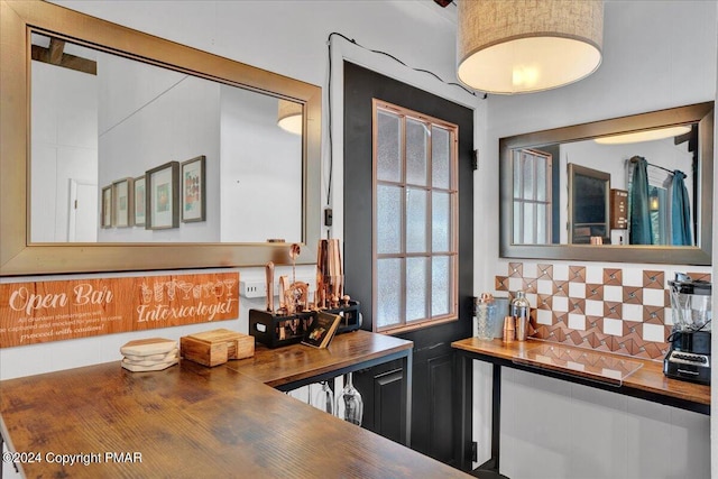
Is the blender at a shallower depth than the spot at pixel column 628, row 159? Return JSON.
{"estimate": true}
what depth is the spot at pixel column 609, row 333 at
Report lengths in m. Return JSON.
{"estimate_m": 2.52}
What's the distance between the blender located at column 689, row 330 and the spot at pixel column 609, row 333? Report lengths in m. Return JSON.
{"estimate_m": 0.47}
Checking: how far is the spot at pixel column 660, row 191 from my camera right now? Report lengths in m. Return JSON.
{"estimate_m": 2.35}
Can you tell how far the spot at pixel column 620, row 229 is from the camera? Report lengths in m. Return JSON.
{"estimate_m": 2.49}
